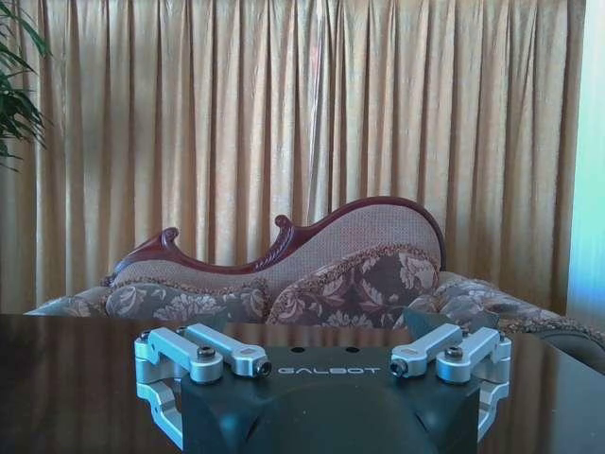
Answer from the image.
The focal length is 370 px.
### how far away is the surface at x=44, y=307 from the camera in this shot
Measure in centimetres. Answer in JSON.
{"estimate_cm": 144.9}

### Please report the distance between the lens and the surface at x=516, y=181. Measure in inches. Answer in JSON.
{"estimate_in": 92.5}

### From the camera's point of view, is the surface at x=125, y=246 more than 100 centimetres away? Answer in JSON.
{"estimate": true}

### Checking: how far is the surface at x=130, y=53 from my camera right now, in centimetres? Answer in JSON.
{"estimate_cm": 231.5}

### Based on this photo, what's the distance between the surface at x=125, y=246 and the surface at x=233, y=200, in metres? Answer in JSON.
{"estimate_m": 0.787}

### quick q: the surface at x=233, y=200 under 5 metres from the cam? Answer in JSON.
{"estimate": true}

